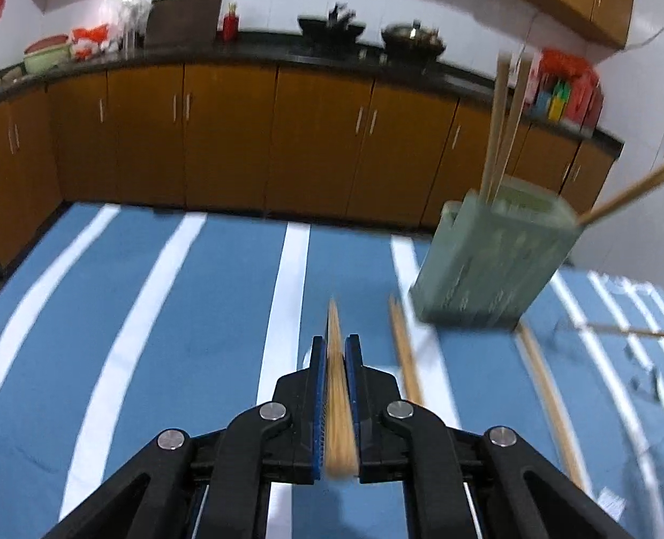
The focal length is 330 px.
How far does the camera sit from pixel (171, 19)? -> Approximately 121.8 cm.
Estimate the extra distance from the camera to pixel (595, 304) compared with pixel (211, 253). -> By about 5.8 cm.
Give me the depth of pixel (76, 427). -> I'd say 16.8 cm.
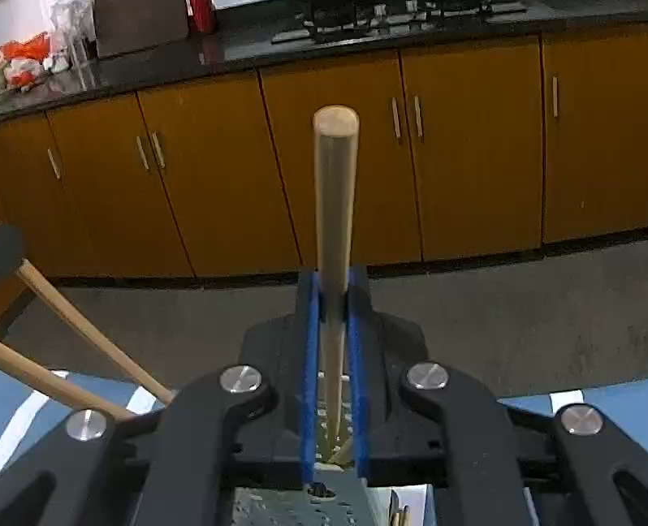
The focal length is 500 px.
How far does the camera sit from pixel (570, 265)? -> Approximately 143.7 cm.
Estimate the extra distance from the camera to pixel (180, 196) compared with pixel (498, 360). -> By about 28.0 cm.
Give me the depth of pixel (49, 267). -> I'd say 179.5 cm.
